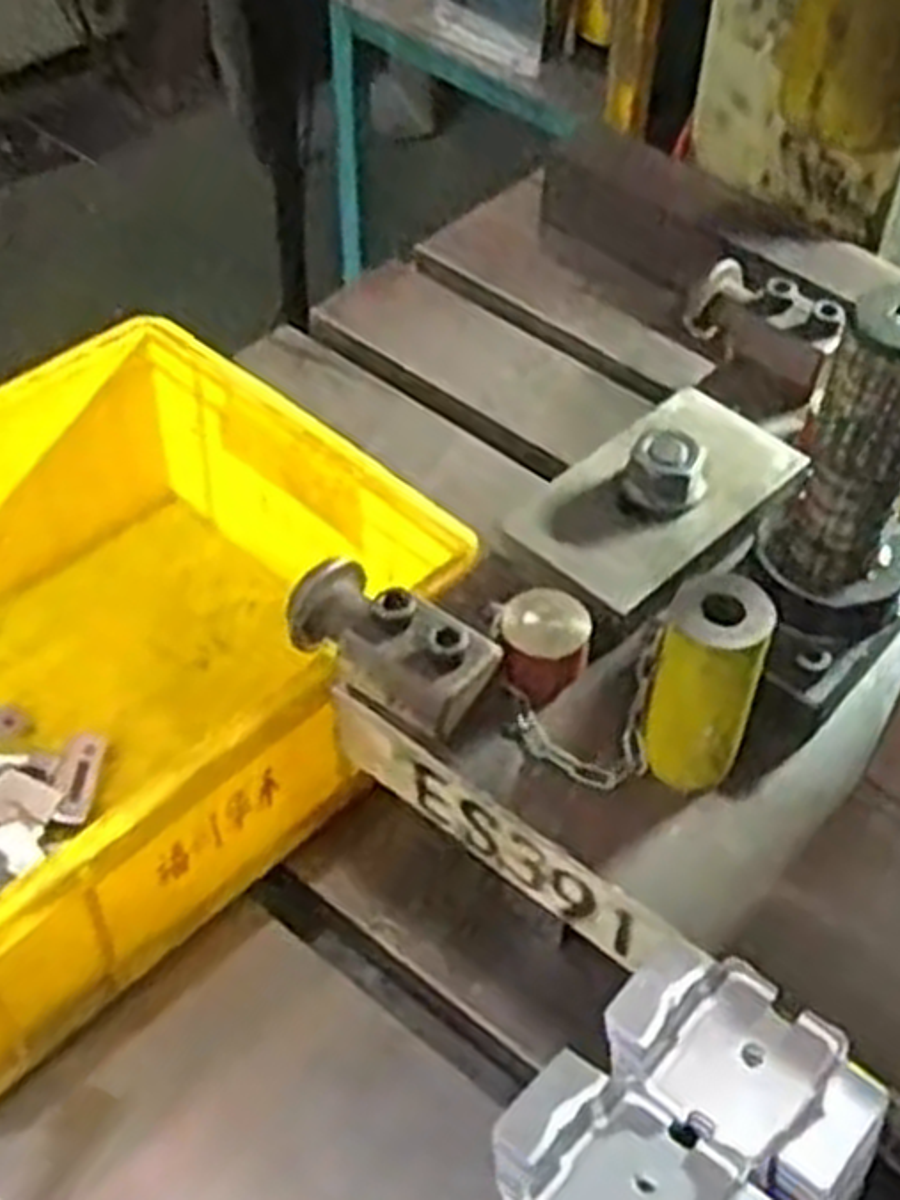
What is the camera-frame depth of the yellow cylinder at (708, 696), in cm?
55.8
